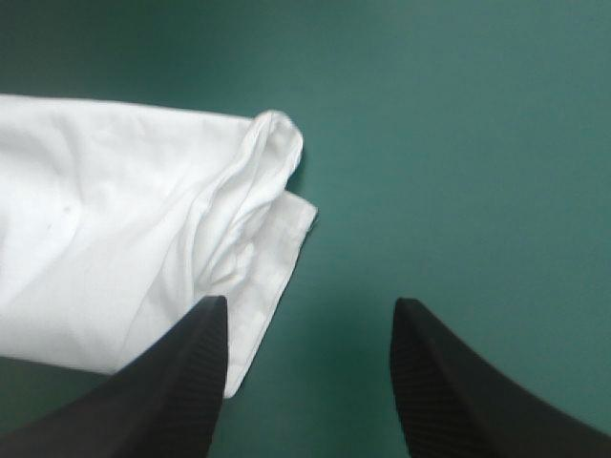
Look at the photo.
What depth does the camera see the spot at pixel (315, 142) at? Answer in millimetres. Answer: 301 mm.
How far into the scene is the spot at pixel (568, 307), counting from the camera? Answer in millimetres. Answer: 267 mm.
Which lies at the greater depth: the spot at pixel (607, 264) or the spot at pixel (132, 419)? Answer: The spot at pixel (607, 264).
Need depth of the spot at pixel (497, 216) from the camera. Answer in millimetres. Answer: 282 mm.
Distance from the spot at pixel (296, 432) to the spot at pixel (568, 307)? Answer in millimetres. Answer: 167 mm.
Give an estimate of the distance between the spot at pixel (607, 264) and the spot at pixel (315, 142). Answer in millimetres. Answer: 184 mm.
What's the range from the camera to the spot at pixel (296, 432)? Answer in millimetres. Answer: 263 mm.
